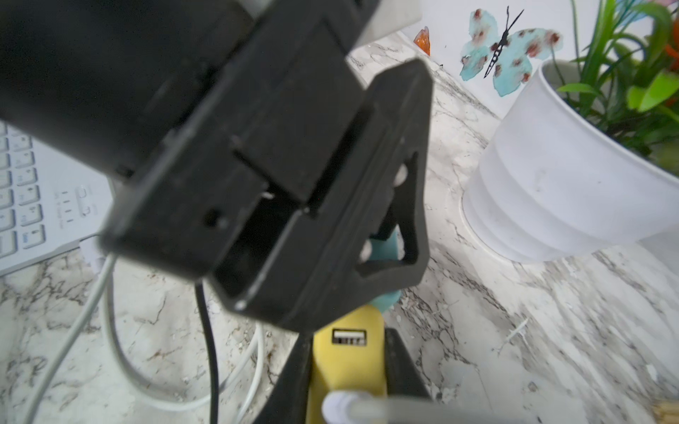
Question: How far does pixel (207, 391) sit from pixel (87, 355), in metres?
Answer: Approx. 0.064 metres.

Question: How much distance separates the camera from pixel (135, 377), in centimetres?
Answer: Approx. 12.2 centimetres.

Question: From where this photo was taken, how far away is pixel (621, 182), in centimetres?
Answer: Approx. 12.5 centimetres.

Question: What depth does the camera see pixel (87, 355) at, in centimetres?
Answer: Approx. 12.3 centimetres.

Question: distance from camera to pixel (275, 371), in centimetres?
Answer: Approx. 13.6 centimetres.

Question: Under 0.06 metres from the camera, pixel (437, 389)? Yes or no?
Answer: No.

